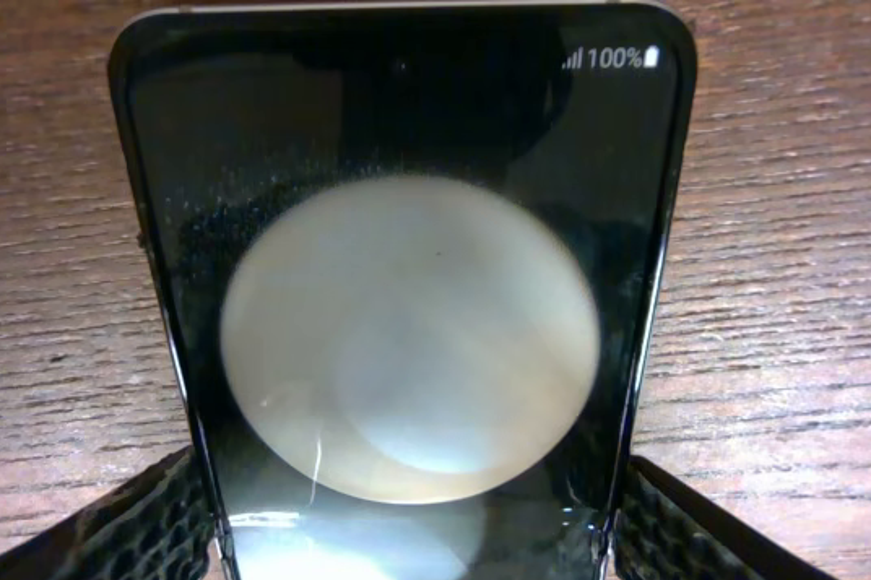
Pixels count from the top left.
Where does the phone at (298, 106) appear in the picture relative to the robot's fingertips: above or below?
The phone at (298, 106) appears above the robot's fingertips in the picture.
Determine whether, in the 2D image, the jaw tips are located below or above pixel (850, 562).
The jaw tips appear above pixel (850, 562) in the 2D image.
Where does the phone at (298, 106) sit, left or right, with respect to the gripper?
Left, as far as I can tell.
